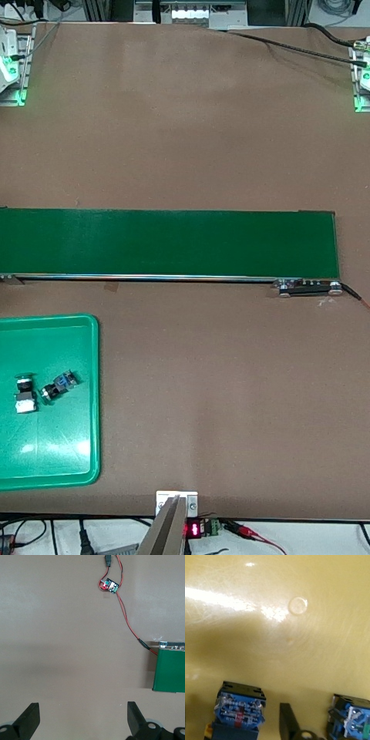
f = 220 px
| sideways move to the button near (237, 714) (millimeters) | 3 right |
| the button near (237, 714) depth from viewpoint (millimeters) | 153 |
